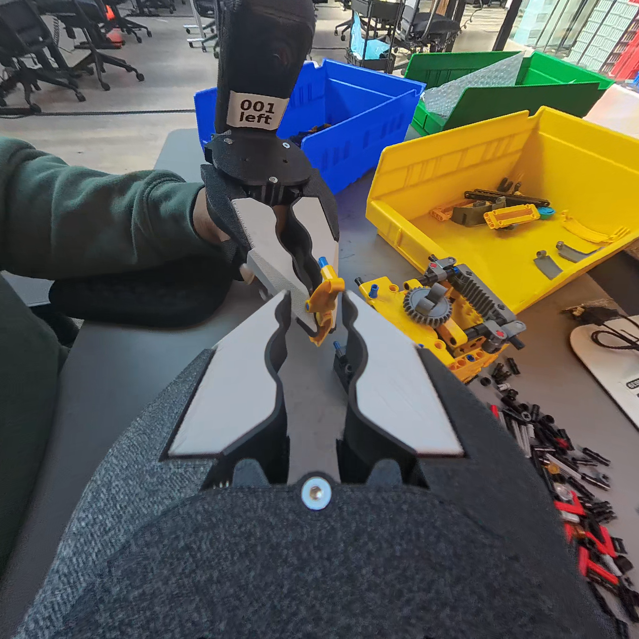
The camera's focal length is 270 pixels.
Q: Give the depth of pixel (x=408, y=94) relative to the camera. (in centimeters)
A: 39.6 centimeters.
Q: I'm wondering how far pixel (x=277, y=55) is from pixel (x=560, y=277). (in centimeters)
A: 23.2 centimeters.
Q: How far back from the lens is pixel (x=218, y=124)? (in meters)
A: 0.196 meters.
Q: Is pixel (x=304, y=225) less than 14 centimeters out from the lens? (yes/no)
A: No.
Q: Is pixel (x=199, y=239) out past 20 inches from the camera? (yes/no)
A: No.
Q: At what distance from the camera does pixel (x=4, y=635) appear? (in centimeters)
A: 15.1 centimeters.
